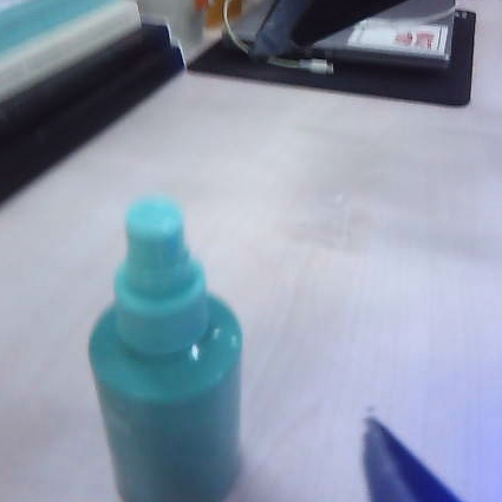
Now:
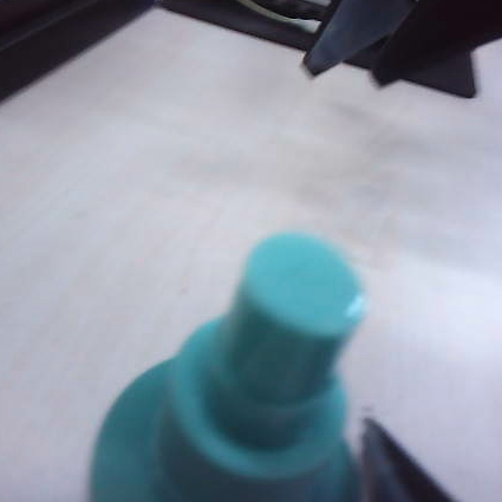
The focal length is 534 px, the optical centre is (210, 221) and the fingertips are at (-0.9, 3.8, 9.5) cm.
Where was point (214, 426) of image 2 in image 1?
[129, 293]
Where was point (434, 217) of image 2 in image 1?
[405, 208]
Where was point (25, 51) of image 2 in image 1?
[78, 123]
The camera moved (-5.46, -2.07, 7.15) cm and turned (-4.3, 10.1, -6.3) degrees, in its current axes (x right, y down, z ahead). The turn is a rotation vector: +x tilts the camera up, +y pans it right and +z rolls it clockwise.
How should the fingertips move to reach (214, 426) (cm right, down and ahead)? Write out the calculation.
In image 1: (129, 293)
Lens distortion: small
With the camera's turn undone = (129, 293) rotated by (4.3, -10.1, 6.3) degrees = (24, 240)
Disparity in x = 24 − 214 = -190 px
Pixels from centre = 24 − 210 = -186 px
Depth = (focal length × move right − pixels from centre × move ahead) ÷ disparity = (534 × (-5.46) − (-186) × 7.15) ÷ (-190) = (-2915.64 − (-1329.9)) ÷ (-190) = -1585.74 ÷ (-190) = 8.3 cm
Right of the camera = (x − centre x) × depth ÷ focal length = (214 − 210) × 8.3 ÷ 534 = 0.1 cm
Down from the camera = (y − centre y) × depth ÷ focal length = (426 − 221) × 8.3 ÷ 534 = 3.2 cm
From the fingertips = (right, down, depth) − fingertips = (0.1, 3.2, 8.3) − (-0.9, 3.8, 9.5) = (1.0, -0.6, -1.2) cm
Would the fingertips close on that exact spot? maybe
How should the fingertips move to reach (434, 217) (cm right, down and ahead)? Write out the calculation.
In image 1: (405, 208)
Lens distortion: small
With the camera's turn undone = (405, 208) rotated by (4.3, -10.1, 6.3) degrees = (307, 185)
Disparity in x = 307 − 434 = -127 px
Pixels from centre = 307 − 210 = 97 px
Depth = (focal length × move right − pixels from centre × move ahead) ÷ disparity = (534 × (-5.46) − 97 × 7.15) ÷ (-127) = (-2915.64 − 693.55) ÷ (-127) = -3609.19 ÷ (-127) = 28.4 cm
Right of the camera = (x − centre x) × depth ÷ focal length = (434 − 210) × 28.4 ÷ 534 = 11.9 cm
Down from the camera = (y − centre y) × depth ÷ focal length = (217 − 221) × 28.4 ÷ 534 = -0.2 cm
From the fingertips = (right, down, depth) − fingertips = (11.9, -0.2, 28.4) − (-0.9, 3.8, 9.5) = (12.8, -4.0, 18.9) cm
Would the fingertips close on that exact spot? no
